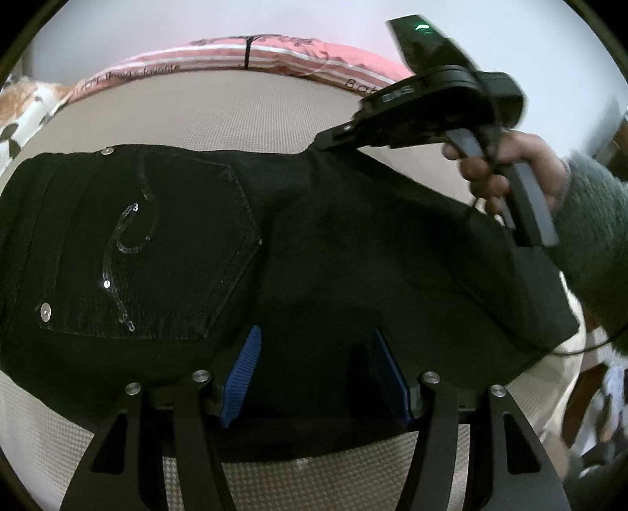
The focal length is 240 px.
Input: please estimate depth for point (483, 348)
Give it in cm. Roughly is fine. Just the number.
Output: 15
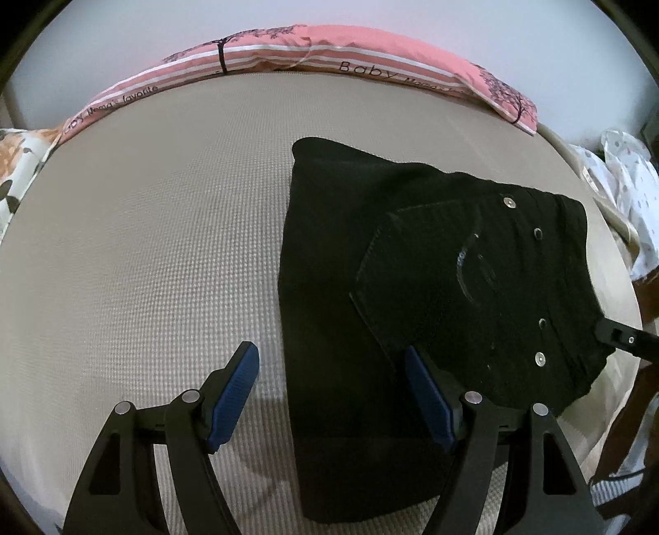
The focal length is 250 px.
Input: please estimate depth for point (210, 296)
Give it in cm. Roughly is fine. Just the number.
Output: 14
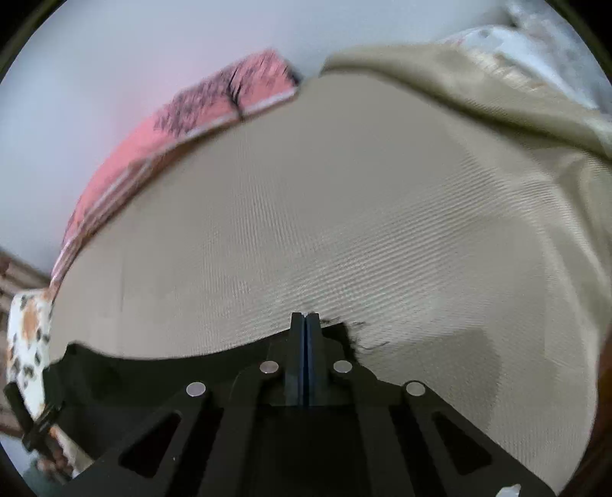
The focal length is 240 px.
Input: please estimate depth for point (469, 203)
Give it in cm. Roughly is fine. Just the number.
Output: 14
